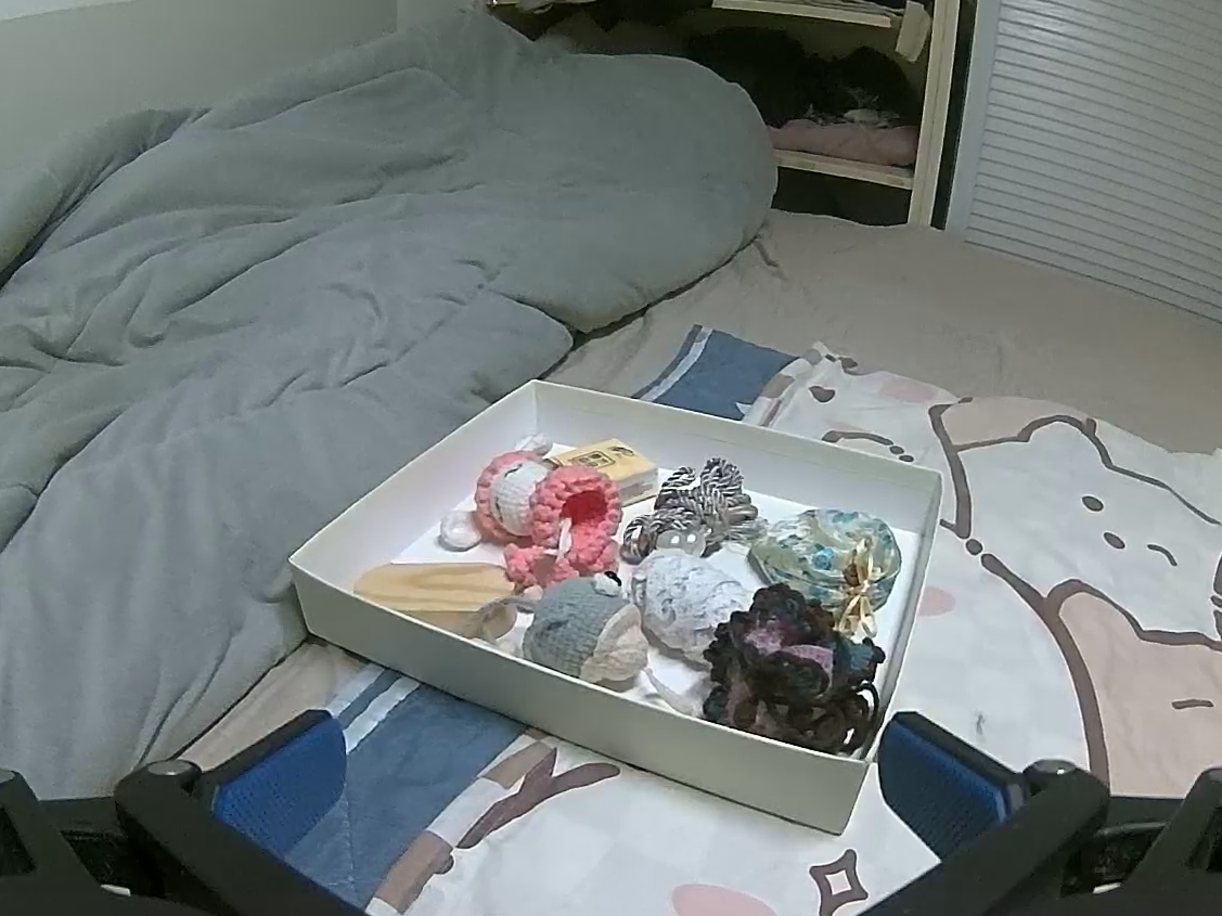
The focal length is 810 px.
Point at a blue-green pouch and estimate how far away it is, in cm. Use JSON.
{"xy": [825, 552], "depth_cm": 44.7}
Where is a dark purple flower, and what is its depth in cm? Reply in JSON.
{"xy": [787, 660], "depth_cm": 32.9}
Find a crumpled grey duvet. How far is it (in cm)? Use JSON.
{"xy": [180, 302], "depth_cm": 53.9}
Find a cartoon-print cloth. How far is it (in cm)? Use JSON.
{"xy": [1156, 563], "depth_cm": 49.7}
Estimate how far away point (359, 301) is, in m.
0.539
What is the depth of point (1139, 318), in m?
0.956
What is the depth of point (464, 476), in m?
0.541
